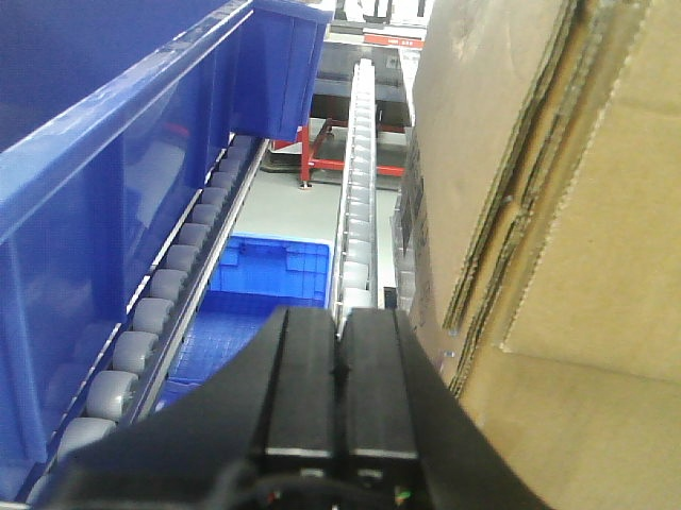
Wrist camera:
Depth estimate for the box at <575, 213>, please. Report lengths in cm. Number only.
16.2

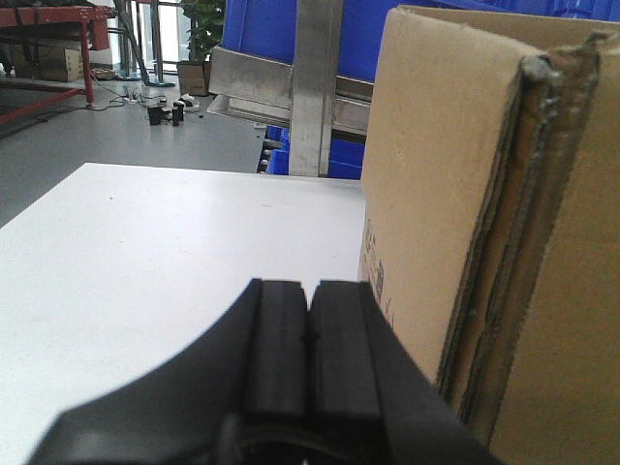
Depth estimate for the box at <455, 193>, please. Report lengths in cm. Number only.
14.3

